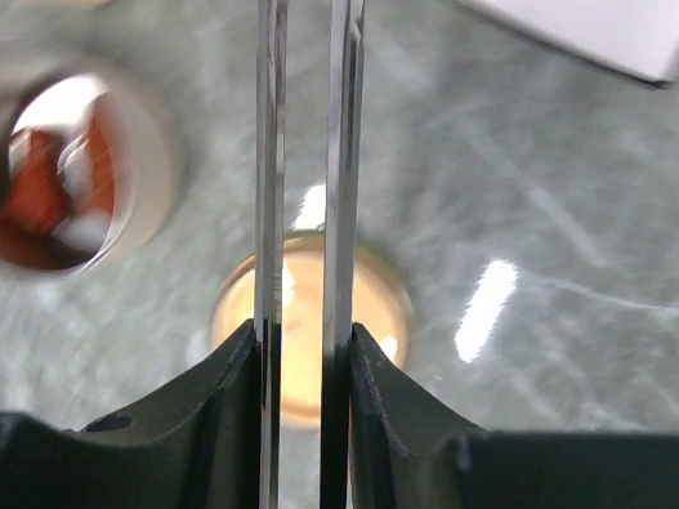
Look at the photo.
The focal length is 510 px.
> What is the true 3D distance from pixel (555, 129) to pixel (159, 81)?
8.8 inches.
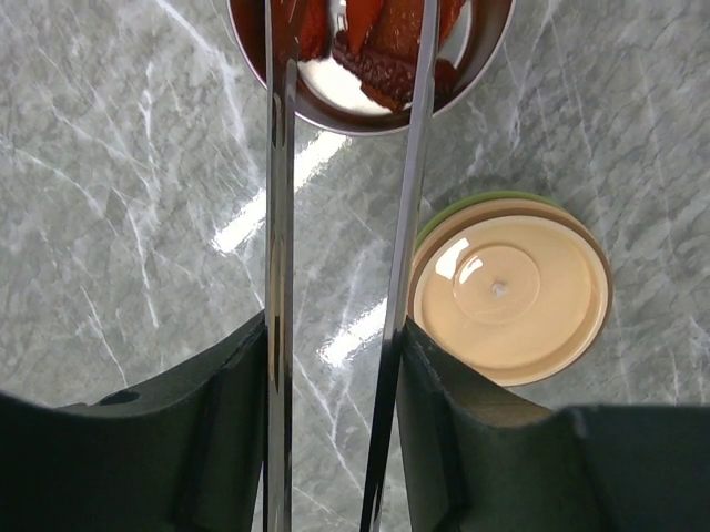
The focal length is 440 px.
> What is the true 3D distance from pixel (405, 366) to pixel (660, 186)?
8.7 inches.
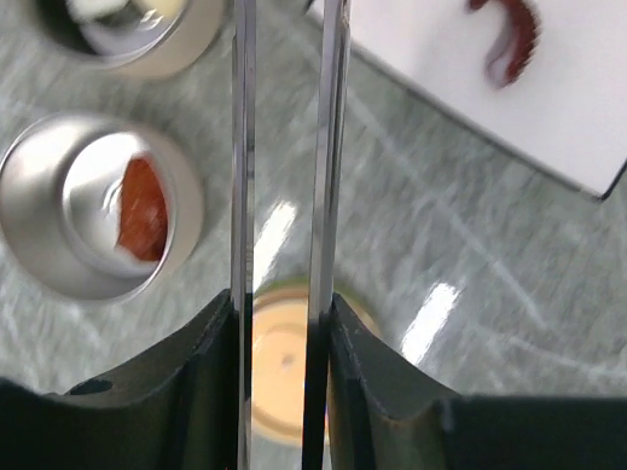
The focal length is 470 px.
> What is the true 3D distance from pixel (518, 109) to pixel (267, 18)?
6.7 inches.
